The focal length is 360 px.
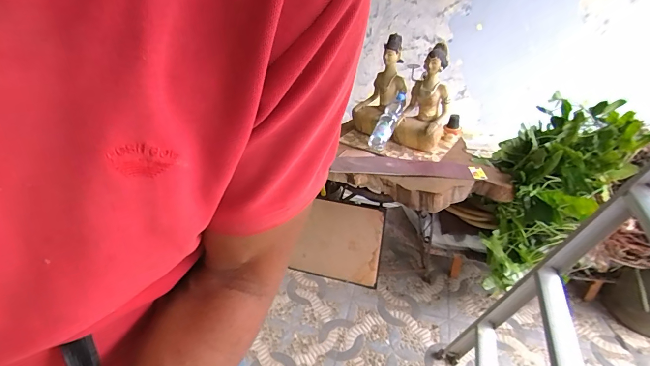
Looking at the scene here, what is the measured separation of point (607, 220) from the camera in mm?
878

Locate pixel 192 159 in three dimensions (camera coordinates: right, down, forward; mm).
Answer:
(-74, -13, 201)

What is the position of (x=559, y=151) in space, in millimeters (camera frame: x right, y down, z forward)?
(758, -102, 1158)

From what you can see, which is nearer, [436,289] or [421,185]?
[421,185]

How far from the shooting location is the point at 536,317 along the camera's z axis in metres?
1.398

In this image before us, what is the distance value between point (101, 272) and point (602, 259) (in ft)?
5.006

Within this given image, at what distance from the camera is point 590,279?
138.9 cm

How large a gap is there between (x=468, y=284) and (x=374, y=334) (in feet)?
1.654

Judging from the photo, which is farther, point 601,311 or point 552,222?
point 601,311

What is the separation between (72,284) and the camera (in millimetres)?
216

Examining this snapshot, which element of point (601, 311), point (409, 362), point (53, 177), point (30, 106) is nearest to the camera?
point (30, 106)

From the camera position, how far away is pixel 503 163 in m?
1.322

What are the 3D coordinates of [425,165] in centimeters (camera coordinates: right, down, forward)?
(36.4, -6.4, 130.5)

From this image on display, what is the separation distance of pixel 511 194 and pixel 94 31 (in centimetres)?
124.8

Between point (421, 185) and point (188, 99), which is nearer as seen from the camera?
point (188, 99)

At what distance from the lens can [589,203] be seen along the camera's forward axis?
1.074m

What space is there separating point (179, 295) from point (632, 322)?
1738mm

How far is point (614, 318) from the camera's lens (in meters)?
1.426

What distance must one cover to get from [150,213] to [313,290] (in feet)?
4.630

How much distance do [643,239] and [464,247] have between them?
563 mm

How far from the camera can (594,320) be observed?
4.597ft

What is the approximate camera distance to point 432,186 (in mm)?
1195

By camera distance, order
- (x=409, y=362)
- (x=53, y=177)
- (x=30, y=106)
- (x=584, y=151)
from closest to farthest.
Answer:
(x=30, y=106), (x=53, y=177), (x=584, y=151), (x=409, y=362)
